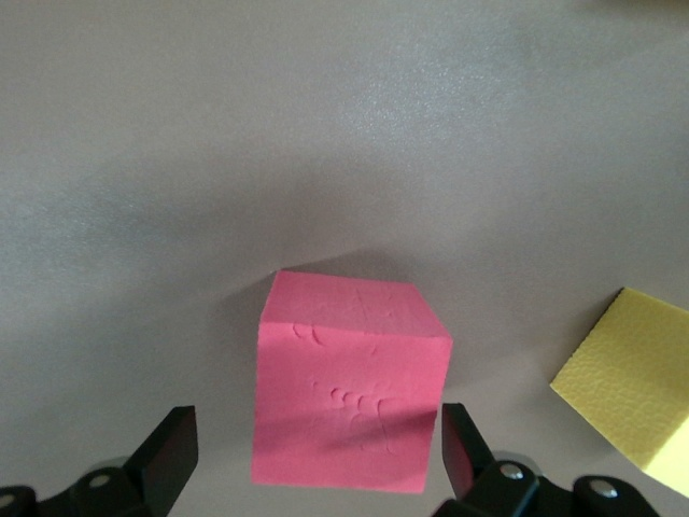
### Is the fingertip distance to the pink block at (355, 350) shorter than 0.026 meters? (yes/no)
no

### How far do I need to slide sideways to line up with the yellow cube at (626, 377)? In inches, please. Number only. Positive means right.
5.1

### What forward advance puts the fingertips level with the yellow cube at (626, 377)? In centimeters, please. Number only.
1.0

